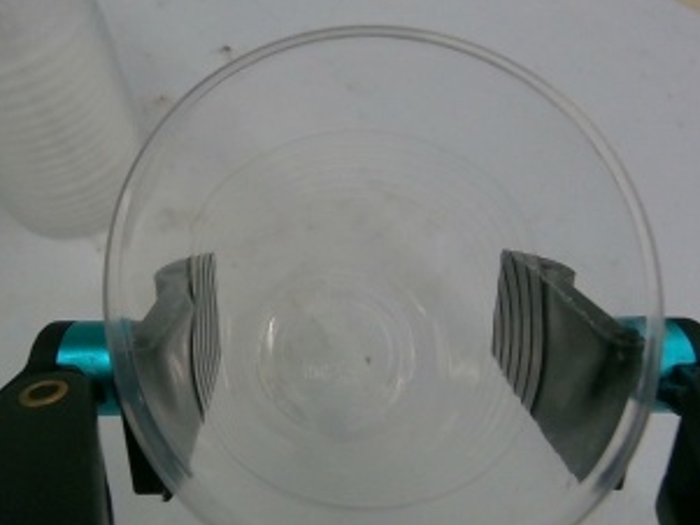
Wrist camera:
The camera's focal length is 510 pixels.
The 3D distance between point (570, 15) and point (619, 15) comes to 3.0 centimeters.
From where the picture was taken, point (19, 207) is about 19.2 centimeters away.
Of the pair point (619, 15) and point (615, 379), the one farther out is point (619, 15).
Seen from the camera, point (659, 249) lies at a depth of 23.5 centimeters.
The z-distance from the camera to point (570, 15) is 31.4 centimeters.
